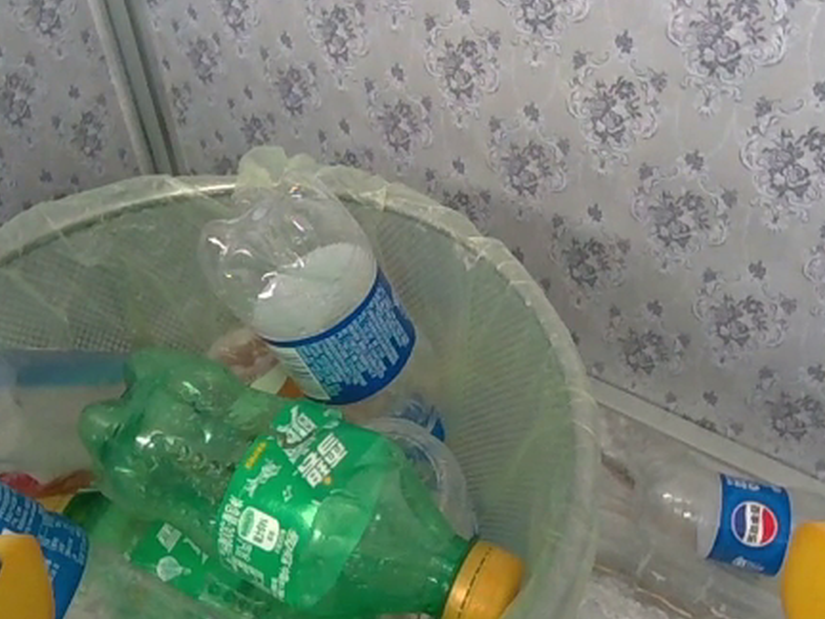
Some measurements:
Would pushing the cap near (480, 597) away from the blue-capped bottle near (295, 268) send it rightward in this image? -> Yes
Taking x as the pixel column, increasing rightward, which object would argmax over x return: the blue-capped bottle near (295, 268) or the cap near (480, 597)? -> The cap
